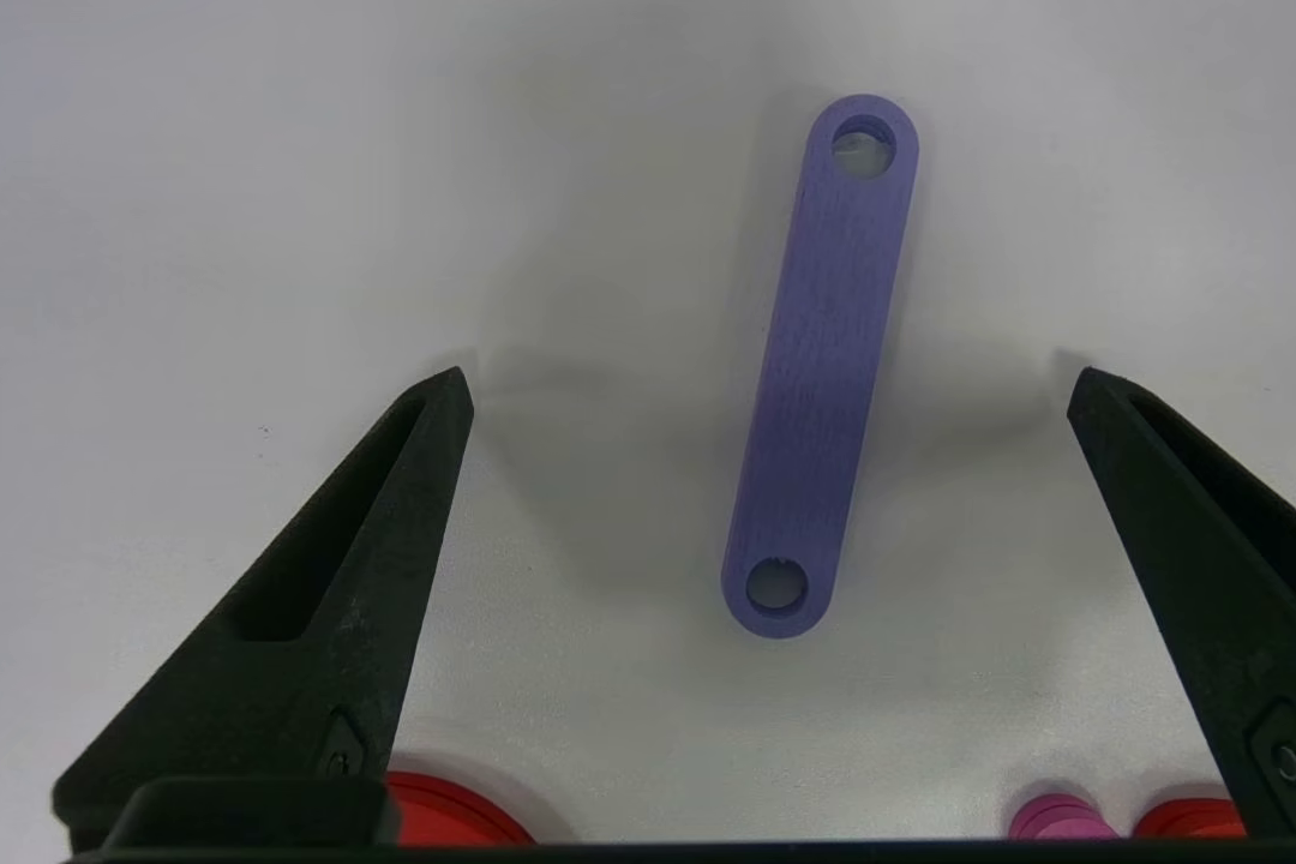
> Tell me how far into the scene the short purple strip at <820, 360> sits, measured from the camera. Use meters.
The depth is 0.123 meters.
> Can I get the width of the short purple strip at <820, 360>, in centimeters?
It measures about 1.8 centimeters.
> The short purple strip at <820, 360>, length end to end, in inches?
That's around 3.4 inches.
